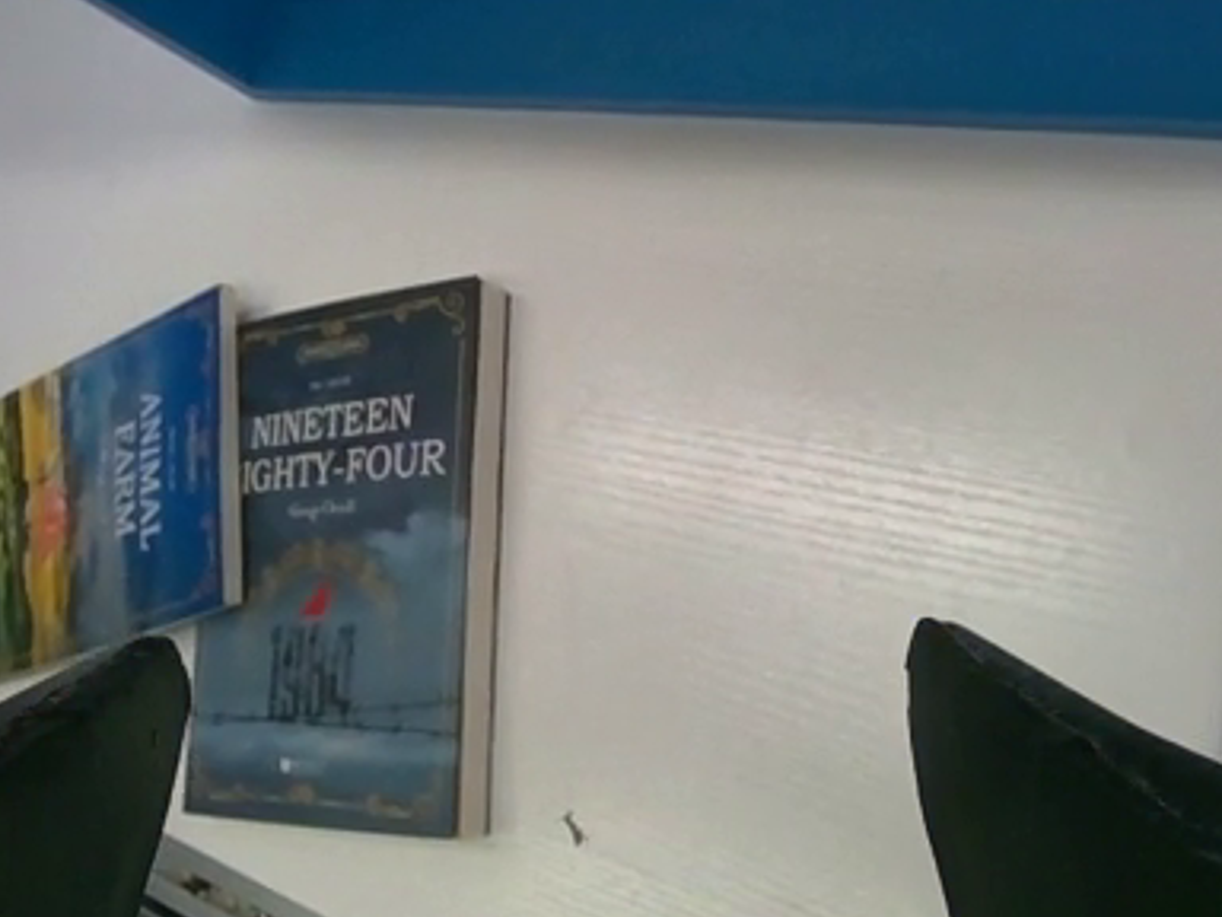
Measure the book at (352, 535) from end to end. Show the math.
Real size ≈ 20.5 cm
Opposite edges: (334, 826), (368, 299)
Size in pixels = √((368 - 334)² + (826 - 299)²) = 528 px
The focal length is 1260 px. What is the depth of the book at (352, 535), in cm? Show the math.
Depth = focal length · real size / size in pixels = 1260 · 20.5 / 528 = 48.9 cm
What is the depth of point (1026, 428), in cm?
38.6
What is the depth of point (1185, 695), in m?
0.351
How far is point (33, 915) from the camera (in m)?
0.108
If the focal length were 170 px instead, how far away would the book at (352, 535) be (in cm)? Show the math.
Depth = focal length · real size / size in pixels = 170 · 20.5 / 528 = 6.6 cm
